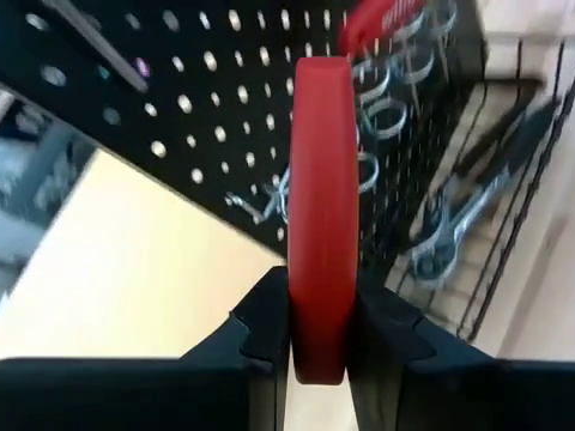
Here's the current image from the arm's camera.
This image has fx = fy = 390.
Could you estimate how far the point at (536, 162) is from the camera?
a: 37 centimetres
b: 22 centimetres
a: 37 centimetres
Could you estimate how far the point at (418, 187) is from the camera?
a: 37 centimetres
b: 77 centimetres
a: 37 centimetres
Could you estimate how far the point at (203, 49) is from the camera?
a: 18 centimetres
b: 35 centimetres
a: 18 centimetres
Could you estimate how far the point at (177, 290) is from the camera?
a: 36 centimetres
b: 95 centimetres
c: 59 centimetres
c: 59 centimetres
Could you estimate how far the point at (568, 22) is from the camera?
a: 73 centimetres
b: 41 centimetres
b: 41 centimetres
